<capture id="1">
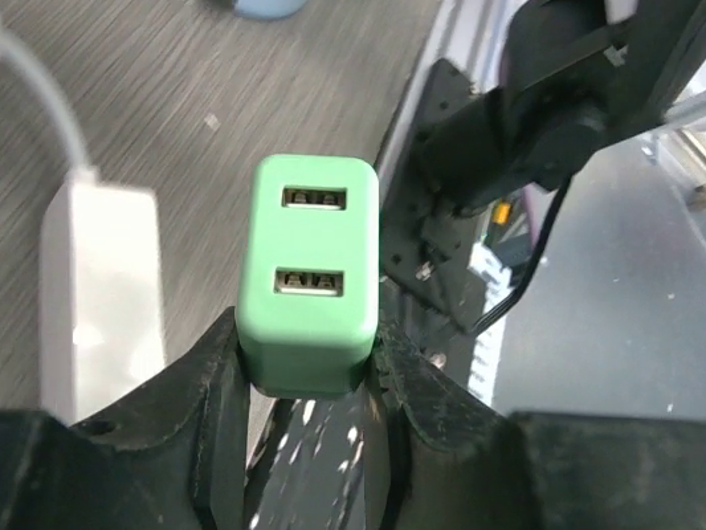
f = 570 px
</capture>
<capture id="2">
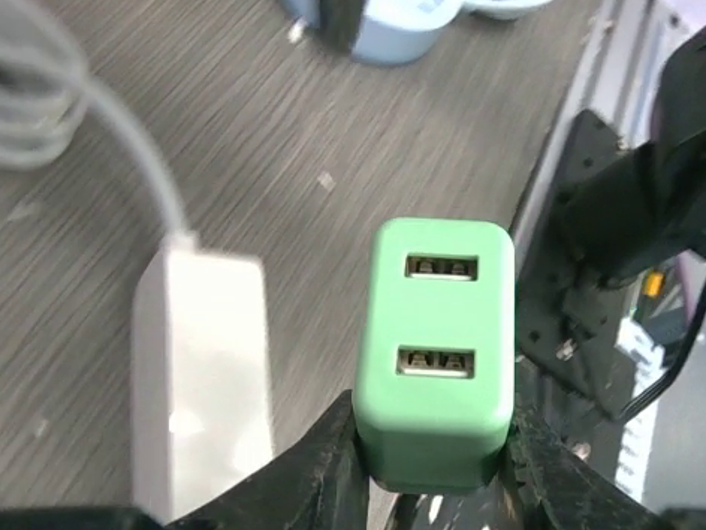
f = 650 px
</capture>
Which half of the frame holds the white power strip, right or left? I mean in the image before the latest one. left
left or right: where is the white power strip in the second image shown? left
